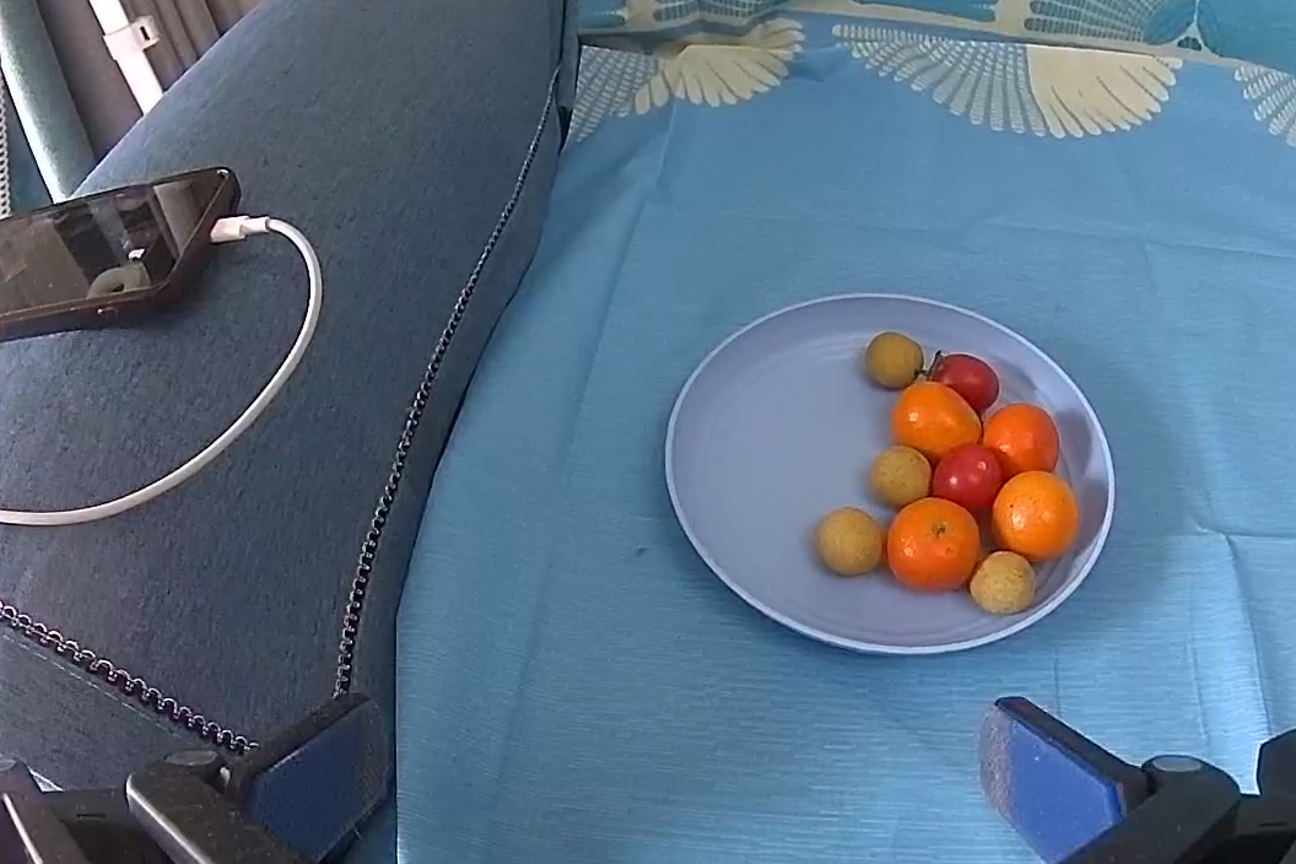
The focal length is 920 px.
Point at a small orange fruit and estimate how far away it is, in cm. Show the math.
Pixel: (1037, 513)
Edges: (1035, 470), (1035, 559)
Apparent span = 559 - 470 = 89 px
Real span ~ 3.7 cm
Distance = focal length * real span / apparent span = 920 * 3.7 / 89 = 38.2 cm
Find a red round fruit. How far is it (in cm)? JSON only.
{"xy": [970, 475], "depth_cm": 36.8}
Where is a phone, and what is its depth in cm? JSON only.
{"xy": [103, 259], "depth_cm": 28.7}
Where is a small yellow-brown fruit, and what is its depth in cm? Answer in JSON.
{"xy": [847, 535], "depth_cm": 36.8}
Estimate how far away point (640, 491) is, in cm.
41.1
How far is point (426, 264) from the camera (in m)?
0.419
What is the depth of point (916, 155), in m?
0.556
